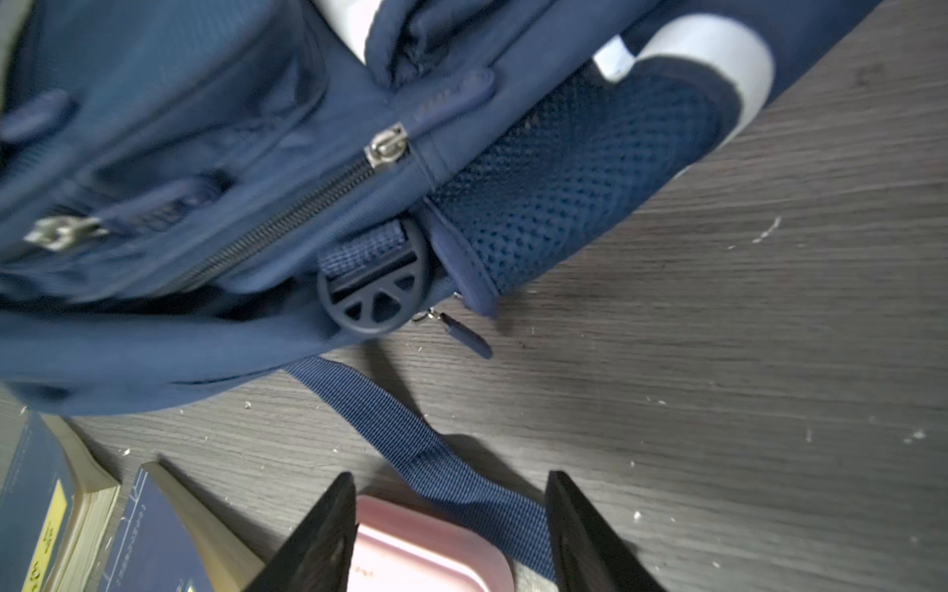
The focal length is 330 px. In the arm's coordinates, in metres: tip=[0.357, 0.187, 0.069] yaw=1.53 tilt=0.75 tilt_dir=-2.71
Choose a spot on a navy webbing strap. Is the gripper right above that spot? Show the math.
Navy webbing strap: pixel (492, 510)
Where the gripper would land: (511, 445)
Error right in the image ~ -0.008 m
Error up in the image ~ -0.025 m
Image right, in the arm's axes = (cos(yaw), sin(yaw)) = (cos(1.53), sin(1.53)) = (0.041, 0.999)
Image up, in the arm's axes = (-sin(yaw), cos(yaw)) = (-0.999, 0.041)
Move = error right * image right + error up * image up = -0.008 * (0.041, 0.999) + (-0.025) * (-0.999, 0.041) = (0.025, -0.009) m
Target = tip + move = (0.357, 0.187) + (0.025, -0.009) = (0.382, 0.178) m
Distance to move = sqrt(0.025**2 + (-0.009)**2) = 0.027 m
Lined up (within 0.02 m)? 0.027 >= 0.02, so no
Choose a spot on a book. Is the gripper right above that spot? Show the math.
Book: pixel (176, 551)
Where the gripper would land: (511, 445)
Error right in the image ~ -0.189 m
Error up in the image ~ -0.067 m
Image right, in the arm's axes = (cos(yaw), sin(yaw)) = (cos(1.53), sin(1.53)) = (0.041, 0.999)
Image up, in the arm's axes = (-sin(yaw), cos(yaw)) = (-0.999, 0.041)
Move = error right * image right + error up * image up = -0.189 * (0.041, 0.999) + (-0.067) * (-0.999, 0.041) = (0.059, -0.192) m
Target = tip + move = (0.357, 0.187) + (0.059, -0.192) = (0.416, -0.005) m
Distance to move = sqrt(0.059**2 + (-0.192)**2) = 0.201 m
Lined up (within 0.02 m)? 0.201 >= 0.02, so no
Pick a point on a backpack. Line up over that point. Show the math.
Backpack: pixel (255, 194)
Where the gripper would land: (511, 445)
Error right in the image ~ -0.047 m
Error up in the image ~ 0.074 m
Image right, in the arm's axes = (cos(yaw), sin(yaw)) = (cos(1.53), sin(1.53)) = (0.041, 0.999)
Image up, in the arm's axes = (-sin(yaw), cos(yaw)) = (-0.999, 0.041)
Move = error right * image right + error up * image up = -0.047 * (0.041, 0.999) + 0.074 * (-0.999, 0.041) = (-0.076, -0.044) m
Target = tip + move = (0.357, 0.187) + (-0.076, -0.044) = (0.281, 0.143) m
Distance to move = sqrt((-0.076)**2 + (-0.044)**2) = 0.088 m
Lined up before the move (within 0.02 m)? 0.088 >= 0.02, so no
